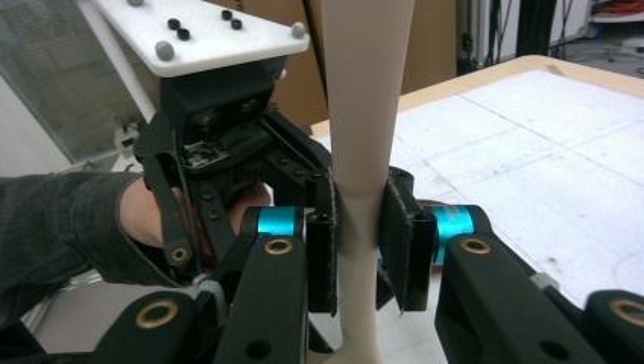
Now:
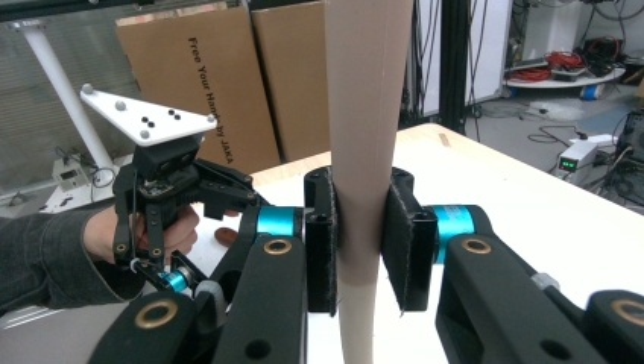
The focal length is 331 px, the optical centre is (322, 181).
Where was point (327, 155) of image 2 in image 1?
[405, 98]
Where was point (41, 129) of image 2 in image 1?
[102, 101]
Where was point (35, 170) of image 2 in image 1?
[100, 140]
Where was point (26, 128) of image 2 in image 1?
[89, 100]
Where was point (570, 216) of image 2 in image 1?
out of view
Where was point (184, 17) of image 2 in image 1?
out of view
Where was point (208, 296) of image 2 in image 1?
on the gripper
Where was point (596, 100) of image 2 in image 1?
out of view
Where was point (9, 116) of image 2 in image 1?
[74, 89]
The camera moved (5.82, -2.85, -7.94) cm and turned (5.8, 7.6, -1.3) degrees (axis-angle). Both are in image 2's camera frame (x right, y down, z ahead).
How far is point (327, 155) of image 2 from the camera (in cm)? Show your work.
In image 1: (405, 98)
Lens distortion: small
Without the rotation = (405, 98) rotated by (-5.8, -7.6, 1.3) degrees = (360, 136)
Disparity in x = 360 - 327 = 33 px
Pixels from centre = 360 - 322 = 38 px
Depth = (focal length · move right - pixels from centre · move ahead) / disparity = (331 · 5.82 - 38 · (-7.94)) / 33 = (1926.42 - (-301.72)) / 33 = 2228.14 / 33 = 67.5 cm
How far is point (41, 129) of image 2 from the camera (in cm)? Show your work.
In image 1: (102, 101)
Lens distortion: small
Without the rotation = (102, 101) rotated by (-5.8, -7.6, 1.3) degrees = (40, 123)
Disparity in y = 123 - 129 = -6 px, too small to triangulate
Estimated depth ≈ 216.8 cm
